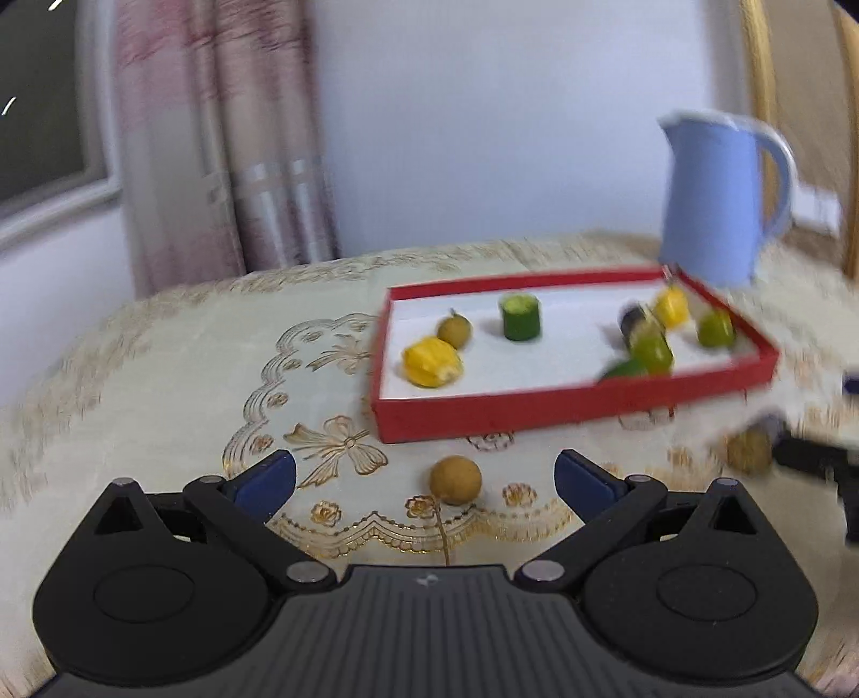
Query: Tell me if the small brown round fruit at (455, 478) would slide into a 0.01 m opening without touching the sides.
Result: no
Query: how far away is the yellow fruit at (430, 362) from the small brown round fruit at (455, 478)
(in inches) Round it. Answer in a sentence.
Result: The Euclidean distance from the small brown round fruit at (455, 478) to the yellow fruit at (430, 362) measures 4 in.
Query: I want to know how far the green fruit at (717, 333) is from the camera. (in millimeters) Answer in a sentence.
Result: The distance from the camera to the green fruit at (717, 333) is 286 mm.
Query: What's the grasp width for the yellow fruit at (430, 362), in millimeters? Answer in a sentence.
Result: The true width of the yellow fruit at (430, 362) is 41 mm.
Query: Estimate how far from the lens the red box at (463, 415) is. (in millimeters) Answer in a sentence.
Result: The depth of the red box at (463, 415) is 234 mm.
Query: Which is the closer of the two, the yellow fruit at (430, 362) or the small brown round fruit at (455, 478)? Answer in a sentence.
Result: Of the yellow fruit at (430, 362) and the small brown round fruit at (455, 478), nearest the camera position is the small brown round fruit.
